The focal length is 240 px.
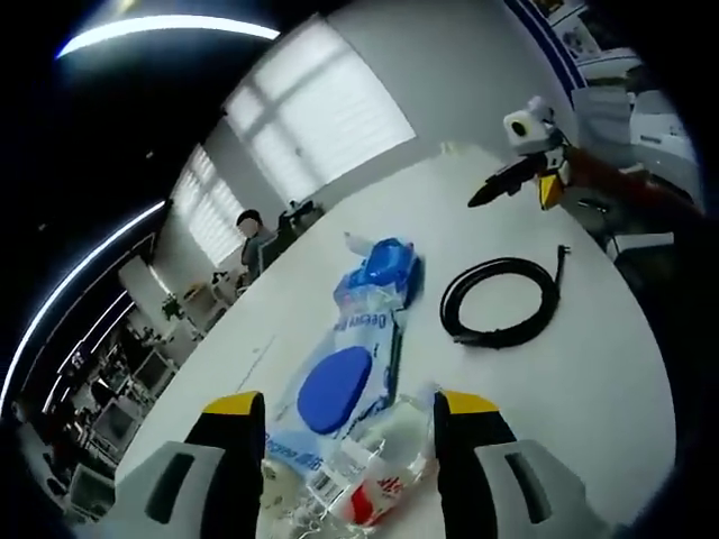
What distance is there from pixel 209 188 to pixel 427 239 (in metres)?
3.823

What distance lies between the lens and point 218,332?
30.33 inches

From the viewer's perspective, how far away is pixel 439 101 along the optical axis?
1477mm

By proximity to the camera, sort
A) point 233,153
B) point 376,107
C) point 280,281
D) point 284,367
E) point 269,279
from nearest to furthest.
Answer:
point 284,367 < point 280,281 < point 269,279 < point 376,107 < point 233,153

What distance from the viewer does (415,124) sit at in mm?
1700

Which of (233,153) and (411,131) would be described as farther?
(233,153)

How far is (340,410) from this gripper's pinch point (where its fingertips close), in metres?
0.115

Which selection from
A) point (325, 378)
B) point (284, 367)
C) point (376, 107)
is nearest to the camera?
point (325, 378)

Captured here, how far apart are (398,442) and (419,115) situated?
88.31 inches

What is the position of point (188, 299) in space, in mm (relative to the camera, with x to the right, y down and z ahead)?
(-2155, 190, 2536)

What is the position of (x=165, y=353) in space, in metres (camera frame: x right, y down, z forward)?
(-2.283, 0.828, 2.115)

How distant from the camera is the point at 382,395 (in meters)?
0.207

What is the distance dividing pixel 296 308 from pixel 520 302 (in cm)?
45.0

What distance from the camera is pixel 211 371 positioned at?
52.0cm

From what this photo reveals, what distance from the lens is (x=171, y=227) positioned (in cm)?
395.2

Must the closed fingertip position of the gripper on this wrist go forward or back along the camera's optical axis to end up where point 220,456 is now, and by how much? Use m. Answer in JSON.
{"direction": "back", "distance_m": 0.074}

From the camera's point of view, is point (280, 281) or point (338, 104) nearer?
point (280, 281)

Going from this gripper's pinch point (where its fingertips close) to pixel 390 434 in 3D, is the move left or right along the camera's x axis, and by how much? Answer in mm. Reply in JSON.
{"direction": "right", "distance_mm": 26}

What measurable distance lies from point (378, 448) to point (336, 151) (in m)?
2.509

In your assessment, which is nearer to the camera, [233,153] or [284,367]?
[284,367]

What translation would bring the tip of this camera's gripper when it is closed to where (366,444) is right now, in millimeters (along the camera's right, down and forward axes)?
(10, 52, 4)

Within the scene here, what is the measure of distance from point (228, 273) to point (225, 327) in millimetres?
2799

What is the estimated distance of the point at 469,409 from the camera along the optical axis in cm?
8.2

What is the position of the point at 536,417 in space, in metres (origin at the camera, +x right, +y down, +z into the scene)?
(0.132, 0.097, 0.115)

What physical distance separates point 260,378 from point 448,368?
31.3 centimetres

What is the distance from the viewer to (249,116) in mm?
2140

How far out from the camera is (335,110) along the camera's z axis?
1.866 m
